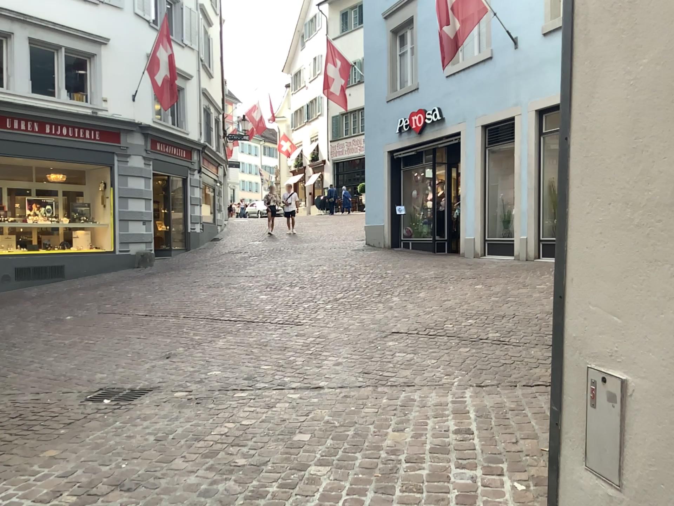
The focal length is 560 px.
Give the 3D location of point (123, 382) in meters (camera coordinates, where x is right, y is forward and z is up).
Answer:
(-1.77, 4.77, -1.10)

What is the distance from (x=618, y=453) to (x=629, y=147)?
2.65 feet

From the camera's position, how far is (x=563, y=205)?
1.70m

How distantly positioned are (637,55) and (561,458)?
117cm

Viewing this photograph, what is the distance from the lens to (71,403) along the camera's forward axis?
4176 mm

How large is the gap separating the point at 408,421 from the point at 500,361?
149 cm

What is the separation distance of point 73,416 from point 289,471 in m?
1.92

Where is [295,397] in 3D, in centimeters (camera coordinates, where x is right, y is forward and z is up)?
(-26, 397, -103)

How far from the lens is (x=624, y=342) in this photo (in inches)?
57.9

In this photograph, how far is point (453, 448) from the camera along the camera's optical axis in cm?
288

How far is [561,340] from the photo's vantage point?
1711mm

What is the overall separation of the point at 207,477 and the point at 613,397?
6.29ft

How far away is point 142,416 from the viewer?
3.75 m

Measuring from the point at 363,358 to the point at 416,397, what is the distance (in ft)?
4.08

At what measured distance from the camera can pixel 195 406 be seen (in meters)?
3.95

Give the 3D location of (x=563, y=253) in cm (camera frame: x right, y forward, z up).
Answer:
(71, 171, 0)

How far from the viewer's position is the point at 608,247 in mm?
1532

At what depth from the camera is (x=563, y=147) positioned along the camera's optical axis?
66.2 inches
